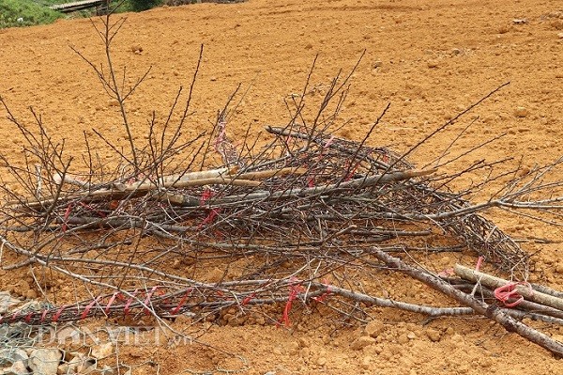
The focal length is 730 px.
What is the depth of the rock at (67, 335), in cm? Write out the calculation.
Edge pixels: (56, 335), (80, 335)
Actual span ≈ 10.8 cm
Span in the image = 80 - 56 = 24 px
Distance from the camera = focal length · actual span / span in the image = 730 · 10.8 / 24 = 328.5 cm
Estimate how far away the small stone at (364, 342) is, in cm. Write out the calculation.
Edge pixels: (350, 347), (374, 338)
Actual span ≈ 11.4 cm
Span in the image = √((374 - 350)² + (347 - 338)²) = 26 px
Distance from the camera = focal length · actual span / span in the image = 730 · 11.4 / 26 = 320.1 cm
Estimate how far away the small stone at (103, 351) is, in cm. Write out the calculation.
Edge pixels: (91, 355), (113, 347)
Actual span ≈ 10.4 cm
Span in the image = √((113 - 91)² + (355 - 347)²) = 23 px
Distance from the camera = focal length · actual span / span in the image = 730 · 10.4 / 23 = 330.1 cm
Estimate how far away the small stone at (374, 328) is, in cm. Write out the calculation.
Edge pixels: (364, 328), (384, 328)
Actual span ≈ 9.3 cm
Span in the image = 384 - 364 = 20 px
Distance from the camera = focal length · actual span / span in the image = 730 · 9.3 / 20 = 339.5 cm
